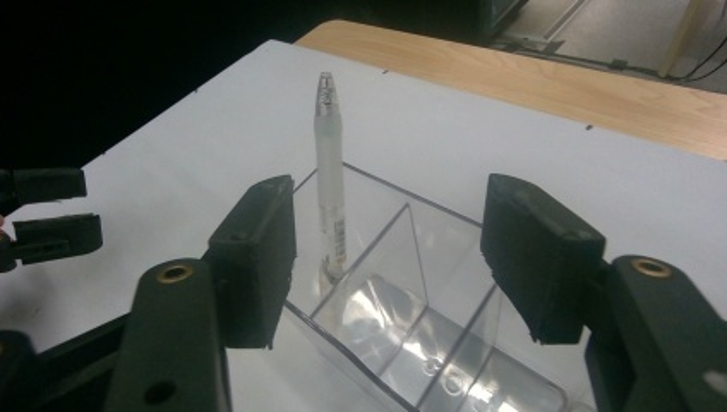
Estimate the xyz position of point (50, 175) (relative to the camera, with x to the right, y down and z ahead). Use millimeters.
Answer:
(-232, -22, 275)

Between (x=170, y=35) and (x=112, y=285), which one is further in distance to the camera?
(x=170, y=35)

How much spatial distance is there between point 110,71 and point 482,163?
1.852ft

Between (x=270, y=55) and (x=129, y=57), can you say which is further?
(x=129, y=57)

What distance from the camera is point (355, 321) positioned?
21.9 cm

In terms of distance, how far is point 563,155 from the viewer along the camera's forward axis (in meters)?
0.270

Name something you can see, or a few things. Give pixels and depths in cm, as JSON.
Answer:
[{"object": "translucent pen", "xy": [330, 184], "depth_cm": 15.9}]

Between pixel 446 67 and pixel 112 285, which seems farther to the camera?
pixel 446 67

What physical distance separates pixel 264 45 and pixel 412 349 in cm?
43.9

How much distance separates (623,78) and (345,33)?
335 millimetres

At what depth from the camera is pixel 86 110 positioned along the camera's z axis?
54.0 cm

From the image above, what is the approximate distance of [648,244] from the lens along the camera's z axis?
216mm

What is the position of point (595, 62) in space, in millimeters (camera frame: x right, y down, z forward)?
(908, -559, 1443)

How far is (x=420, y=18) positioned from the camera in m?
1.472

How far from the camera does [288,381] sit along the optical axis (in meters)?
0.209

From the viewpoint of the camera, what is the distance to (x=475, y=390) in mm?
186

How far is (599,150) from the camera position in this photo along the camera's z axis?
0.873 ft

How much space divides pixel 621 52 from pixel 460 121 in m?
1.563
